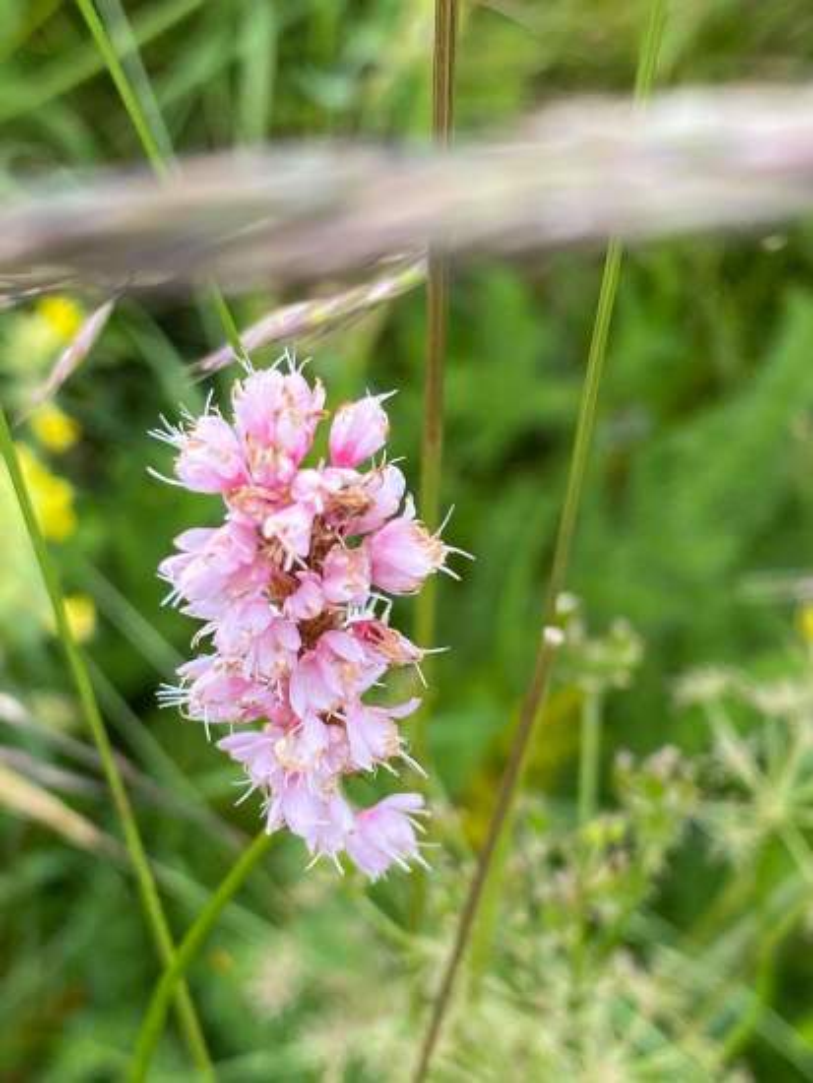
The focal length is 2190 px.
How far is the yellow wildflower at column 48, row 497 to the flower cluster at column 300, row 607?
approximately 14.3 cm

How far is the surface at column 437, row 164 to the individual pink floret at column 404, row 556?
approximately 4.6 cm

How far is the surface at column 254, row 625 to the surface at column 319, row 481?
approximately 1.0 cm

depth from camera for the yellow wildflower at column 48, row 497
approximately 27.8 cm

Depth check: is the flower cluster in front of the surface at column 437, row 164 from the camera's point of view?
no

please estimate depth for the individual pink floret at column 404, row 556
approximately 14.5 cm

